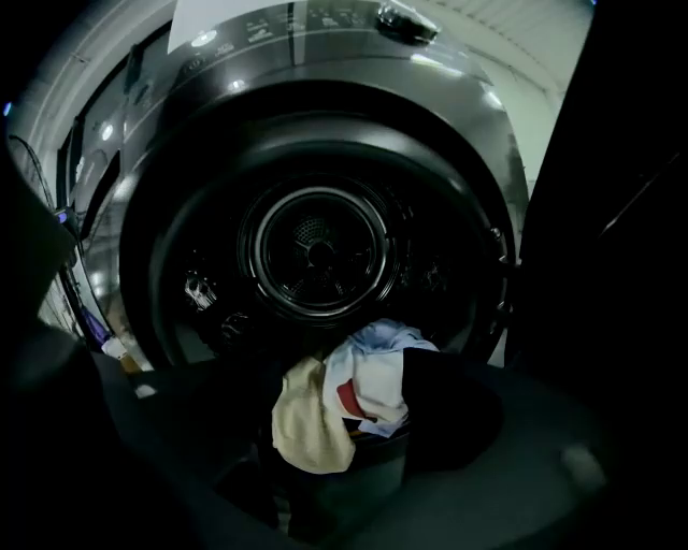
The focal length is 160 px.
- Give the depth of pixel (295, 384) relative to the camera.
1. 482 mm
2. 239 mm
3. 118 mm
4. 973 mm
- 2
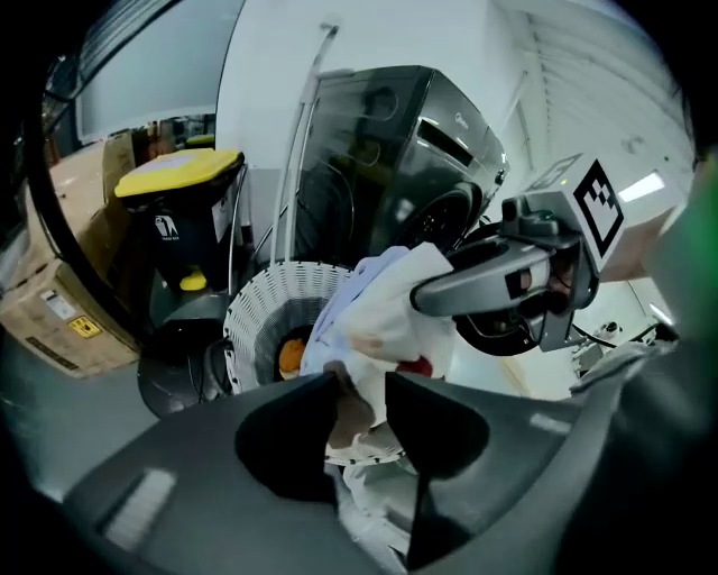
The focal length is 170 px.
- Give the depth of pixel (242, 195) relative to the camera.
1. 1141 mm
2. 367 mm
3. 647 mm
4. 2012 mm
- 3
